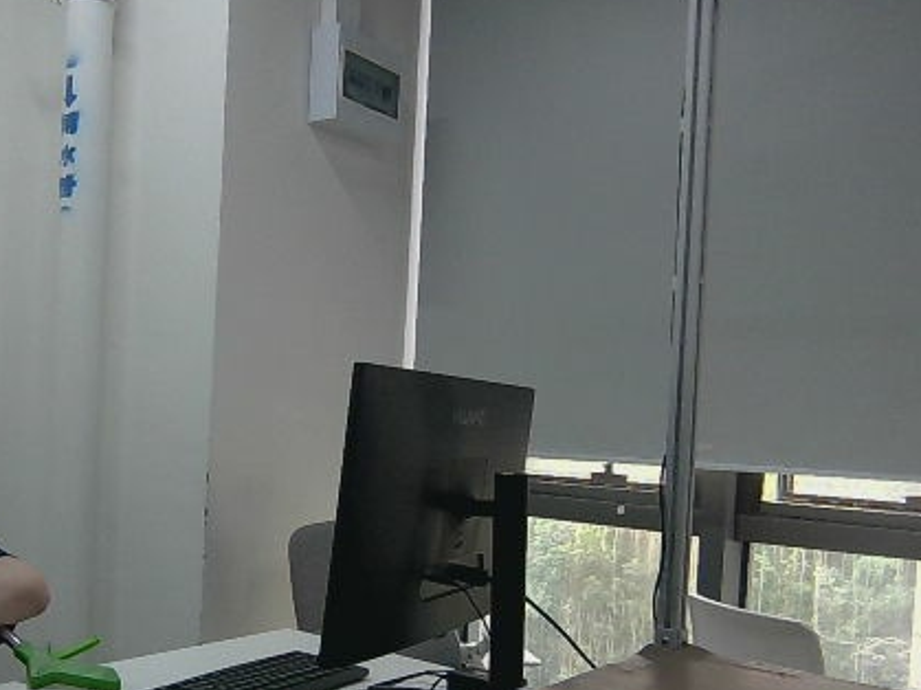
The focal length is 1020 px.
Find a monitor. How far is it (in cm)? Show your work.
Pixel: (429, 440)
Opposite edges: (411, 645), (444, 377)
Size in pixels = sqrt((444 - 411)**2 + (645 - 377)**2) = 270 px
Real size ~ 31.6 cm
Depth = focal length * real size / size in pixels = 1020 * 31.6 / 270 = 119.4 cm
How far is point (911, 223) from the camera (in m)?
2.361
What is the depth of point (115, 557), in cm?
263.4
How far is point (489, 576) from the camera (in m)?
1.305
